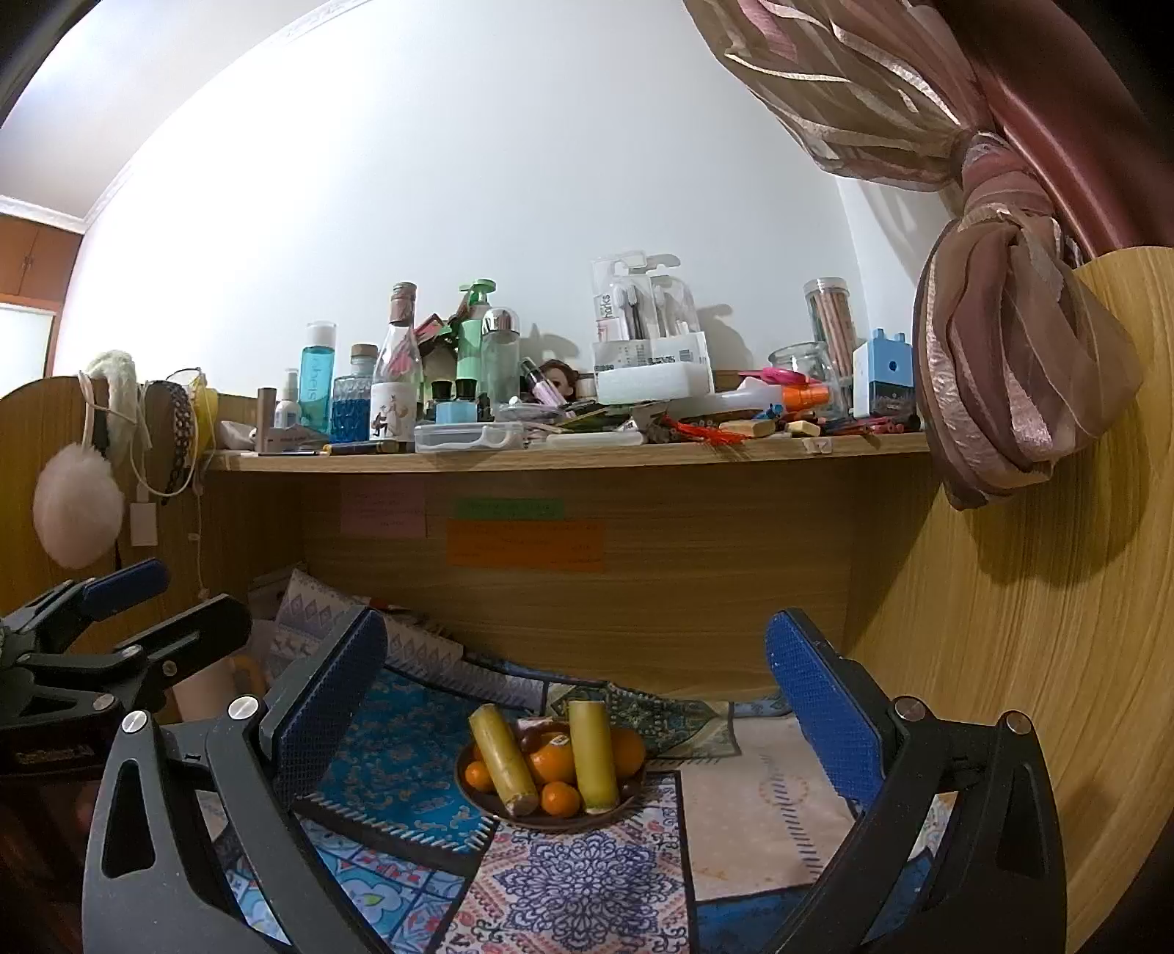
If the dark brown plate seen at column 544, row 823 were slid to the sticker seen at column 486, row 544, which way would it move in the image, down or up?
up
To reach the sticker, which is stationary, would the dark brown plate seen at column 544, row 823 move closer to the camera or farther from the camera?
farther
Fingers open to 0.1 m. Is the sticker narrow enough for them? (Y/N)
Y
